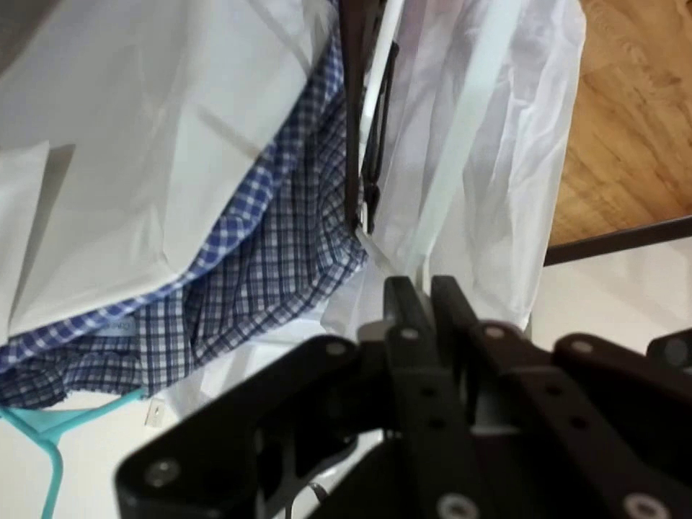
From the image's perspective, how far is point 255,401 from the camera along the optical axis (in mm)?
102

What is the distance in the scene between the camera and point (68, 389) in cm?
40.1

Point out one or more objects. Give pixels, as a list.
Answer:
- dark strap (355,109)
- hanger (458,137)

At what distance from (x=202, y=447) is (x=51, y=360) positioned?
1.198ft

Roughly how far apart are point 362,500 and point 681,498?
0.044m

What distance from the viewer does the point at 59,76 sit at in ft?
1.215

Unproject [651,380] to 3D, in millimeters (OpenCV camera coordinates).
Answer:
(62, 25, 110)

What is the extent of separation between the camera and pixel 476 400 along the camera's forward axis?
13.5 centimetres

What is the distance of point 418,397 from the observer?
97 mm

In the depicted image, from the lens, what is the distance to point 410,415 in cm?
9.2

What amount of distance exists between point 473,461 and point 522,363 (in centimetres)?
4.4

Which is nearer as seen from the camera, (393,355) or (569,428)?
(569,428)

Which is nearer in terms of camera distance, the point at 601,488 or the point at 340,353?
the point at 601,488

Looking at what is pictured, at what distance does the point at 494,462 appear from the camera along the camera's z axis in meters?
0.089

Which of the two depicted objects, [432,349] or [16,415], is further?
[16,415]

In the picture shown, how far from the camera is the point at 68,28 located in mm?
379

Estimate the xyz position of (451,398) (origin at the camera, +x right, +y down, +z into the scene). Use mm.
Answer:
(19, 26, 98)

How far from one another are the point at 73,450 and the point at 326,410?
2.208m
